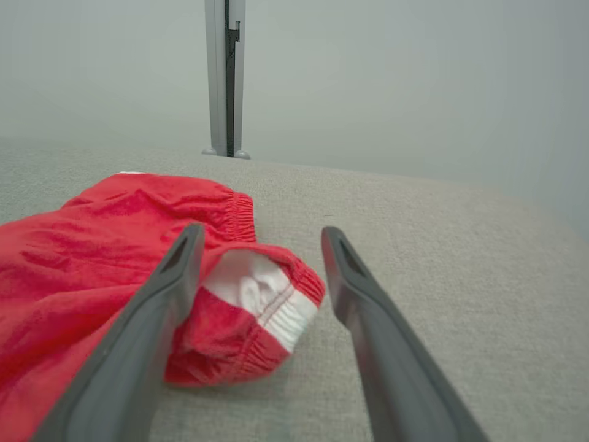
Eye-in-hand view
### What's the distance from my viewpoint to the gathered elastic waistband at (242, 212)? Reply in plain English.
Somewhere near 227 millimetres.

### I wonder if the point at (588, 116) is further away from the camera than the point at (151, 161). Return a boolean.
True

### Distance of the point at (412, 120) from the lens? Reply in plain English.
Looks like 642 millimetres.

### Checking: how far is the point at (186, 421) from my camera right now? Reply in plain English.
Maybe 137 millimetres.

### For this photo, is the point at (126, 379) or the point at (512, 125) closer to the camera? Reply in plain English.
Going with the point at (126, 379).

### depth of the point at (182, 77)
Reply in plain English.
Close to 593 millimetres.

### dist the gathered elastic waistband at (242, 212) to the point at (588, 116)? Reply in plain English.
It comes to 773 millimetres.

